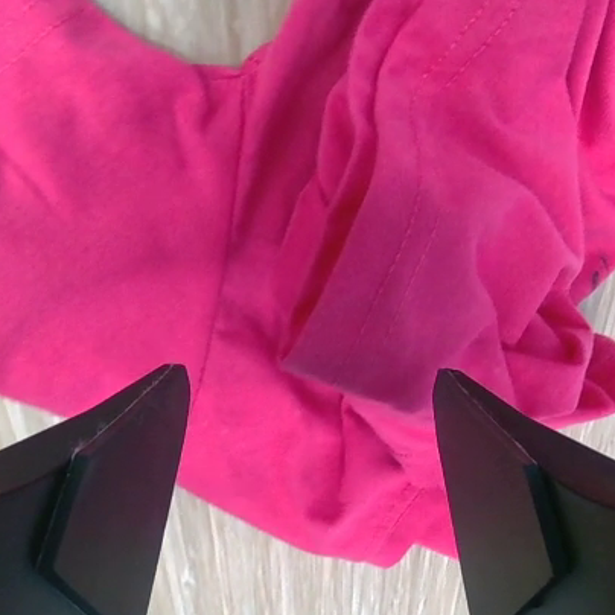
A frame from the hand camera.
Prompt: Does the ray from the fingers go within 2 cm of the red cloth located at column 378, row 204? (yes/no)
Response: no

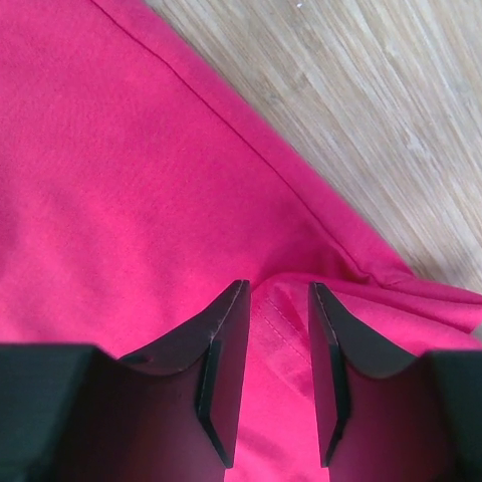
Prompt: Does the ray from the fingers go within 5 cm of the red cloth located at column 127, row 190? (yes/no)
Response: no

